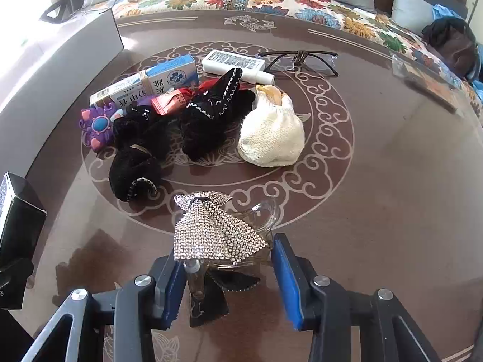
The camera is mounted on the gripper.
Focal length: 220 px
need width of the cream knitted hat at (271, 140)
Around 5.9 cm across.
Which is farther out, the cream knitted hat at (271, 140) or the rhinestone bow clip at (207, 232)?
the cream knitted hat
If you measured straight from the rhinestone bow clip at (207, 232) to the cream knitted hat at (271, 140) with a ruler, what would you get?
About 11.1 cm, straight-line.
